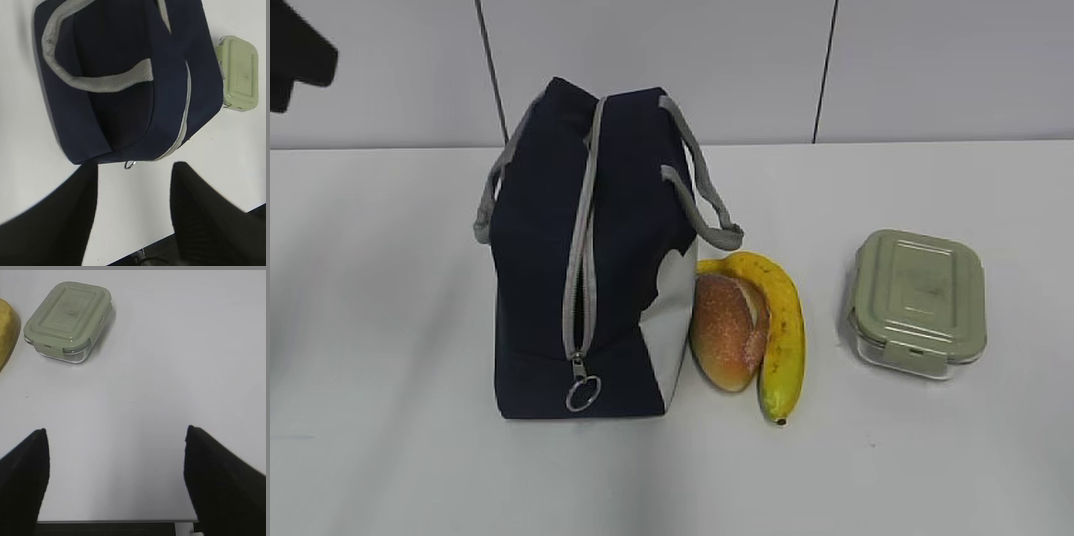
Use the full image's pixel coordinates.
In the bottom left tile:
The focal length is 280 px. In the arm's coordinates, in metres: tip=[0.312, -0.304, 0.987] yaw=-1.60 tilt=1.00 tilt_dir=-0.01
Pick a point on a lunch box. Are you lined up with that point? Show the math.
Lunch box: pixel (68, 321)
Spot straight below the gripper: (119, 522)
Offset right in the picture ≈ -0.068 m
Offset up in the picture ≈ 0.261 m
Picture right, in the arm's axes = (cos(yaw), sin(yaw)) = (cos(-1.60), sin(-1.60)) = (-0.029, -1.000)
Picture up, in the arm's axes = (-sin(yaw), cos(yaw)) = (1.000, -0.029)
Move = offset right * picture right + offset up * picture up = -0.068 * (-0.029, -1.000) + 0.261 * (1.000, -0.029) = (0.263, 0.060) m
New position = tip + move = (0.312, -0.304) + (0.263, 0.060) = (0.575, -0.244) m
Length of the move = sqrt(0.263^2 + 0.060^2) = 0.270 m
Lined up (within 0.02 m)? 0.270 >= 0.02, so no
